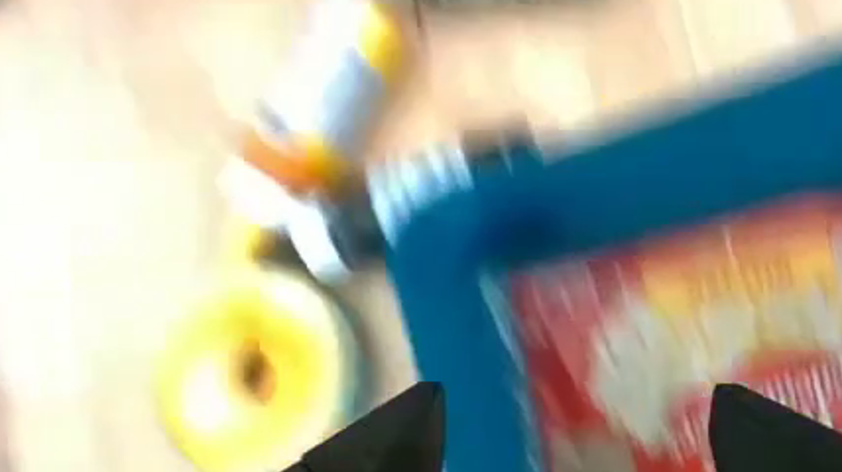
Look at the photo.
The side of the gripper that the white cap near (x=307, y=219) is on is the left.
Counting only the direction the gripper points, the white cap near (x=307, y=219) is ahead of the jaw tips by 15.1 cm.
